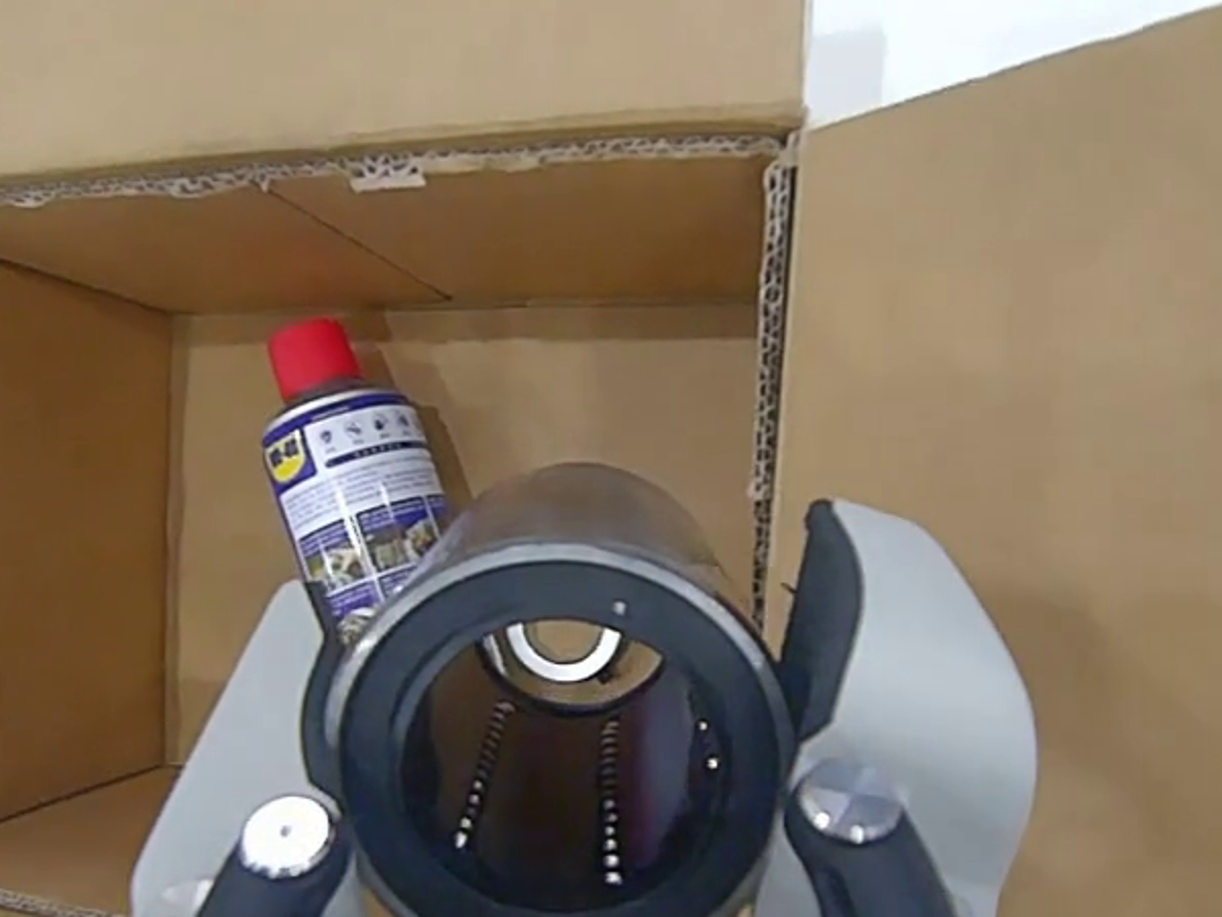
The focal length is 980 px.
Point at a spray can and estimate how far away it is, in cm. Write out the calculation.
Position in the image: (353, 477)
Endpoints: (277, 499), (428, 448)
Size in the image = √((428 − 277)² + (499 − 448)²) = 159 px
True size ≈ 6.1 cm
Depth = focal length × true size ÷ size in the image = 980 × 6.1 ÷ 159 = 37.6 cm
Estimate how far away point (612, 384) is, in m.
0.40
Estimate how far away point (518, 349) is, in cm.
41.3
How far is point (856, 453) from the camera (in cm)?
21.9
